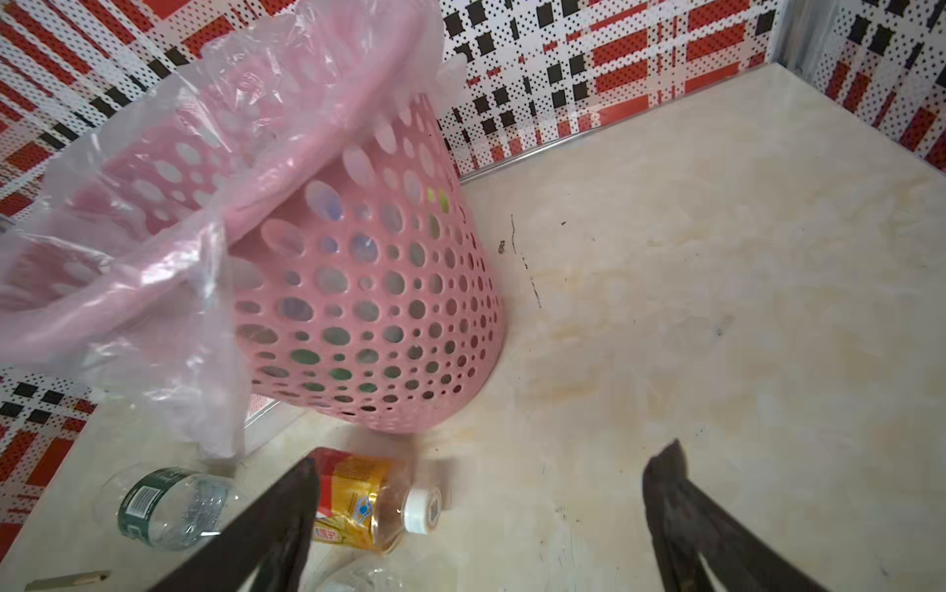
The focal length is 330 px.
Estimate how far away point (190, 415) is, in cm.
13.9
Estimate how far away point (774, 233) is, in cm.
30.8
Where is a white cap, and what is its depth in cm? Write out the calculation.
Pixel: (422, 504)
Opposite edges: (403, 511), (440, 511)
Apparent span = 440 - 403 = 37 px
True span ≈ 2.9 cm
Distance from the camera = focal length × true span / apparent span = 330 × 2.9 / 37 = 25.9 cm
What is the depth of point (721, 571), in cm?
6.6
